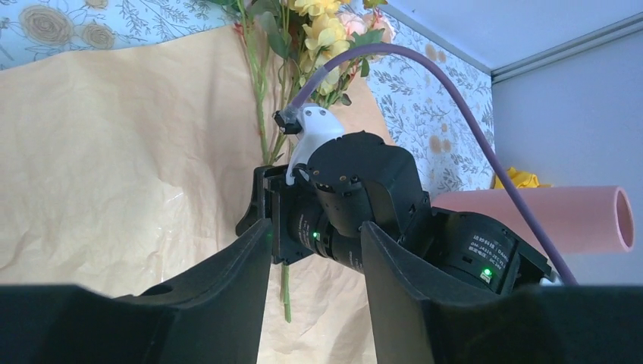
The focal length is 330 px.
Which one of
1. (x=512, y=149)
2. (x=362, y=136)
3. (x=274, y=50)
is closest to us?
(x=362, y=136)

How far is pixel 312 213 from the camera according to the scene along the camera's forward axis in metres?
0.289

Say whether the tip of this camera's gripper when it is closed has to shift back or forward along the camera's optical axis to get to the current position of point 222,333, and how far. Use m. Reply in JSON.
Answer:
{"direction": "back", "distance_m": 0.075}

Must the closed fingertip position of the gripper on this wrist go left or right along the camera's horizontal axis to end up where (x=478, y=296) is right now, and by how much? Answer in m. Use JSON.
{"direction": "right", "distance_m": 0.035}

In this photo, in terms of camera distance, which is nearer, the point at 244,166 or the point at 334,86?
the point at 244,166

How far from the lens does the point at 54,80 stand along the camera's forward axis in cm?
31.0

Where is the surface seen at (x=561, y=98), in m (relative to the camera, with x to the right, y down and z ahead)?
(0.565, -0.205, 0.763)

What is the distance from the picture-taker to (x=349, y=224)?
22.4 cm

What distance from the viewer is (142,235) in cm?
33.7

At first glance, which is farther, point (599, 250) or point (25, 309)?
point (599, 250)

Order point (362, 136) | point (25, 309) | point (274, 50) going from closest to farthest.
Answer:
point (25, 309), point (362, 136), point (274, 50)

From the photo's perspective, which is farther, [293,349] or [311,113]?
[293,349]

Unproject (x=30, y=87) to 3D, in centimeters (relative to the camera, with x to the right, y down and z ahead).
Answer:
(-27.1, -9.1, 29.9)

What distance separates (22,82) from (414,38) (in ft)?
2.051

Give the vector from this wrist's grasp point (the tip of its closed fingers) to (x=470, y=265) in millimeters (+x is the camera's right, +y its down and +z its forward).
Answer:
(96, 32, 57)

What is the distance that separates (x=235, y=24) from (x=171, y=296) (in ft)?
1.454

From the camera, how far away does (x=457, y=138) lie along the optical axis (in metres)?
0.712

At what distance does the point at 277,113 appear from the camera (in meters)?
0.302

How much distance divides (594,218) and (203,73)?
0.526 meters

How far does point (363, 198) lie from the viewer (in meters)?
0.205

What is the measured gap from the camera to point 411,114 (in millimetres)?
626

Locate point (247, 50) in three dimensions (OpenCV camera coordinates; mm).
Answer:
(-101, -180, 432)

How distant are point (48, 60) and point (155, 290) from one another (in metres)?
0.358

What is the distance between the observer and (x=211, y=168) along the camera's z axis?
387 millimetres

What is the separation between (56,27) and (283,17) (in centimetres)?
24.1

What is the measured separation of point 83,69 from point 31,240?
171 mm

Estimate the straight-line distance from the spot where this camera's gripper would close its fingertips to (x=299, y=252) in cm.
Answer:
19.1
